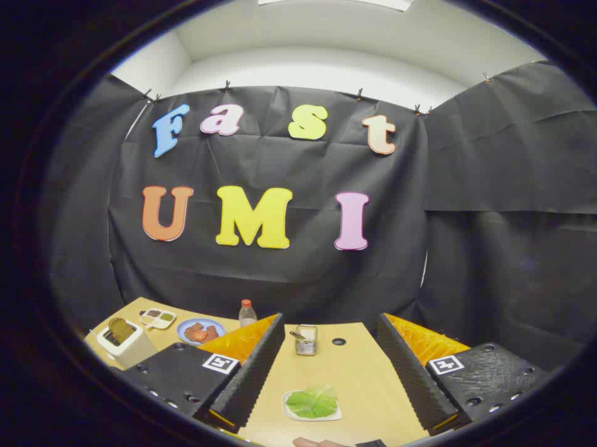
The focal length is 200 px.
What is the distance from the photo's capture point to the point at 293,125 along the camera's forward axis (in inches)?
36.08

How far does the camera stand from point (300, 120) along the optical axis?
91.8cm

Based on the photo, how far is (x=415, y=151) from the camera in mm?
922

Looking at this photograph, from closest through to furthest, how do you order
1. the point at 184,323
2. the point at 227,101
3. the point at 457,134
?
the point at 184,323, the point at 457,134, the point at 227,101

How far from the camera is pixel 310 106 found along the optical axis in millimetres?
918

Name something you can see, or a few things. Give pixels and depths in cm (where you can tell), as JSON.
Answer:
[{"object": "wooden table", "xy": [362, 372], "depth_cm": 42.5}, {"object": "bottle", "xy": [247, 312], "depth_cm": 57.0}, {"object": "white toaster", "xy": [124, 348]}, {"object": "blue plate", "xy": [183, 327]}, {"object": "metal tin", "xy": [306, 339], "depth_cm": 58.2}, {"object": "small white tray", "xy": [291, 415]}]

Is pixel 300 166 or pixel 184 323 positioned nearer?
pixel 184 323

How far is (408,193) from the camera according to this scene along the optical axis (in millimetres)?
918

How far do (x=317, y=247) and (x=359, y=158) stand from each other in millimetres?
555

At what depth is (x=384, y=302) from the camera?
0.910m

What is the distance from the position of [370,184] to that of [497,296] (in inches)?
33.21

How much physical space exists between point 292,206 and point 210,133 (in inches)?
25.51

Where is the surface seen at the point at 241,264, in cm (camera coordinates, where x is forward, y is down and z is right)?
(91.1, 21.7, -27.7)

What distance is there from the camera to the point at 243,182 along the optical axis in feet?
2.988

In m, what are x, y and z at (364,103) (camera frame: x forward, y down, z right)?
(0.949, -0.834, 0.348)

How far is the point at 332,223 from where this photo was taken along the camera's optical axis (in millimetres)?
925

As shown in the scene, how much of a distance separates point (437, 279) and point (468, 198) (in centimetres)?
48.4

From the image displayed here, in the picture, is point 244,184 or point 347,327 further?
point 244,184
